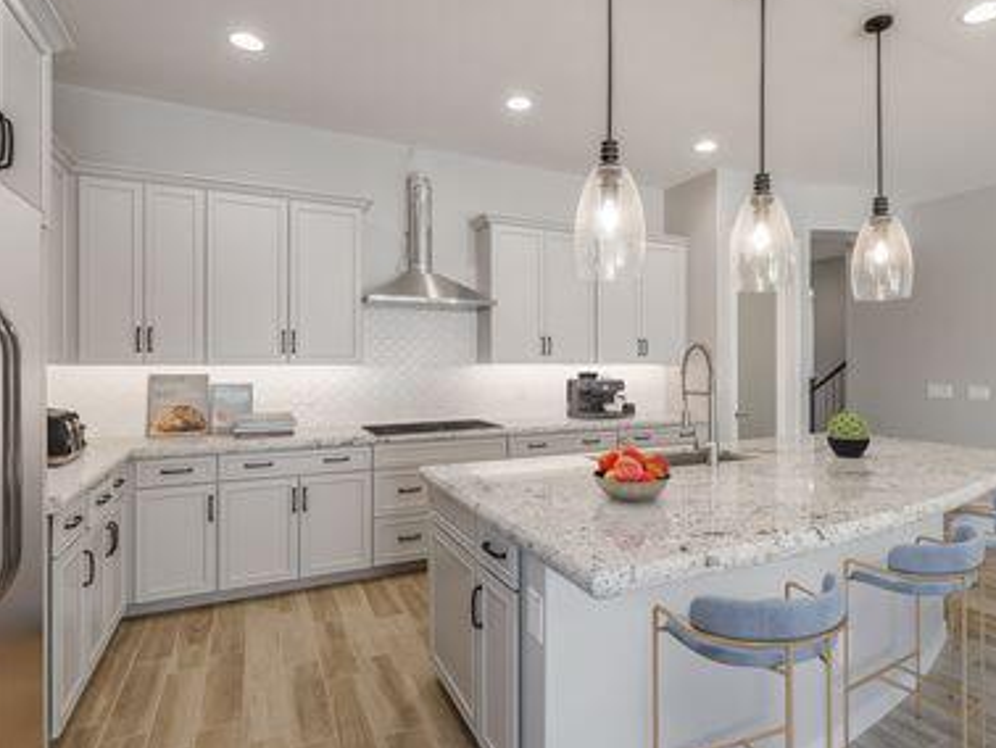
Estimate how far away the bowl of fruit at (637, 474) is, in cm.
187.9
